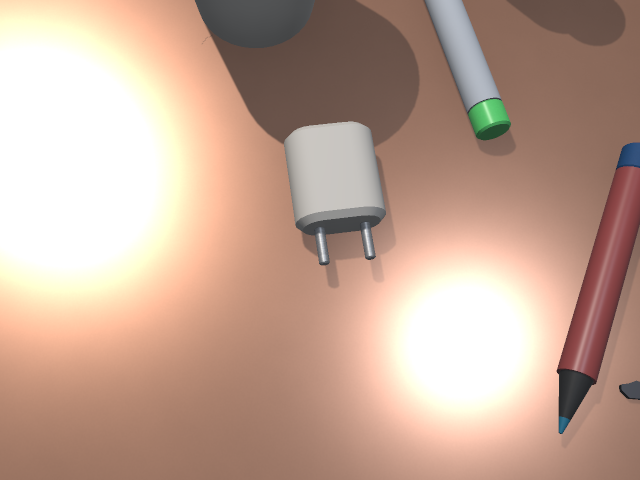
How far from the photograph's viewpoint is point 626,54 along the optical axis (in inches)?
14.97

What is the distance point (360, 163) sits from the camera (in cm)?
32.9

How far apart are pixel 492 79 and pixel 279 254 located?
0.12 meters

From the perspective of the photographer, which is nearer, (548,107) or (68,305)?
(68,305)

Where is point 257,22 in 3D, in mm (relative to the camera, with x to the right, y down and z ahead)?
(-27, -95, 349)

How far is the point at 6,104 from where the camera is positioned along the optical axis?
357 mm

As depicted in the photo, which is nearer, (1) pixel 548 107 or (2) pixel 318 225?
(2) pixel 318 225

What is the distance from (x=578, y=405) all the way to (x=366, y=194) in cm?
11.7

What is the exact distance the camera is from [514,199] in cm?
35.1

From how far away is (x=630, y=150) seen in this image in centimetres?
34.7

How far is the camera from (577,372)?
31.1cm

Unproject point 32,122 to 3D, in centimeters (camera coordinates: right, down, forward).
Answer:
(-12.7, -5.2, 35.4)

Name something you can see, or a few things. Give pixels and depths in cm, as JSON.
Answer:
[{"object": "marker", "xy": [600, 287], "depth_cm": 32.3}]

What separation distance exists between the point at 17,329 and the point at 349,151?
0.500 feet

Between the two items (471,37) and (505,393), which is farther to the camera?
(471,37)

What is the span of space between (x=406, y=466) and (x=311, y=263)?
0.296 feet

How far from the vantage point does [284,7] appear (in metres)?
0.34

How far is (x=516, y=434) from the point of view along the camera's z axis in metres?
0.32
